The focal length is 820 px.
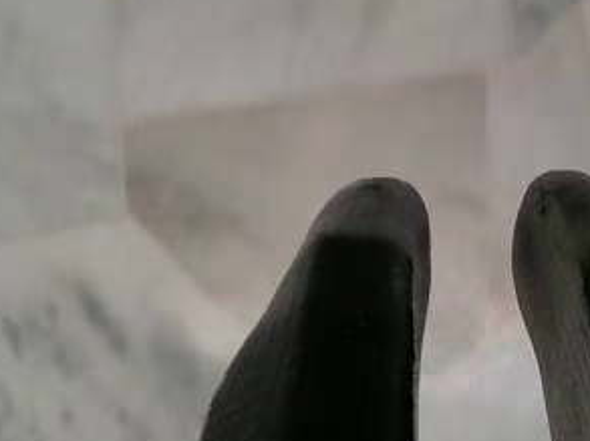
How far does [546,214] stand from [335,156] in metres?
0.64

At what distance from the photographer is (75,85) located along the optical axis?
0.84m

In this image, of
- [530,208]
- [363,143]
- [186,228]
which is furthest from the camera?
[186,228]

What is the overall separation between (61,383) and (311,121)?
0.37 m

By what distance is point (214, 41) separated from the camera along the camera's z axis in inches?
30.16

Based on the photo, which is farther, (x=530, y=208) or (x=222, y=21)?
(x=222, y=21)

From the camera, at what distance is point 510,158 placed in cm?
65.4

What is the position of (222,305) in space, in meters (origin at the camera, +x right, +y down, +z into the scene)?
(-0.064, 0.077, 0.777)

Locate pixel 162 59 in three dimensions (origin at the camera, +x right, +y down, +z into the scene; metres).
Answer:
(-0.125, -0.154, 0.794)

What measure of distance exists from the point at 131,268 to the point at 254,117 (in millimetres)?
193

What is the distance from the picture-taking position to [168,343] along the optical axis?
2.635 ft

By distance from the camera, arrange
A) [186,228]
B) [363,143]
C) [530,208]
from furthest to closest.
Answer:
[186,228]
[363,143]
[530,208]

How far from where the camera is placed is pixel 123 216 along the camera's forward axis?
32.25 inches

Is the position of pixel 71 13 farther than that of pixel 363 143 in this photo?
Yes

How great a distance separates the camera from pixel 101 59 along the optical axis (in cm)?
82.5

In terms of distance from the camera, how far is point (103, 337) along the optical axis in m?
0.83

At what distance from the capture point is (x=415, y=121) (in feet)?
2.25

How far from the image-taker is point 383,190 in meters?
0.11

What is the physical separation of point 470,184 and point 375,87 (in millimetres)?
118

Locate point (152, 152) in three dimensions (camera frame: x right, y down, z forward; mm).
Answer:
(-134, -66, 803)

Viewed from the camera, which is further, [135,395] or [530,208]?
[135,395]

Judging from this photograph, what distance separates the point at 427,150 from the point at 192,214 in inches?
9.30

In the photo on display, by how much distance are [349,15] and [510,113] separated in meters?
0.17
